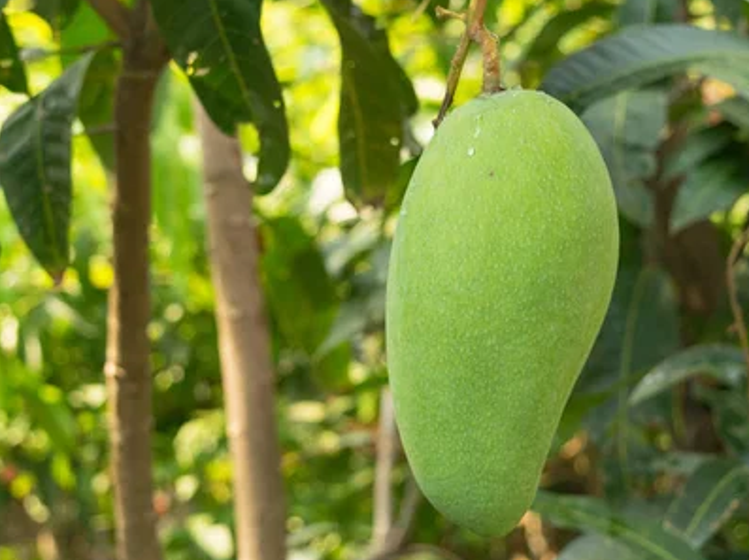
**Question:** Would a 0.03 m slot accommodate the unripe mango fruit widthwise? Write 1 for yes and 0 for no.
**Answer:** 0

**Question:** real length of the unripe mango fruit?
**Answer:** 0.134 m

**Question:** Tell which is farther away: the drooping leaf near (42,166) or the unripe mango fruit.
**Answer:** the drooping leaf

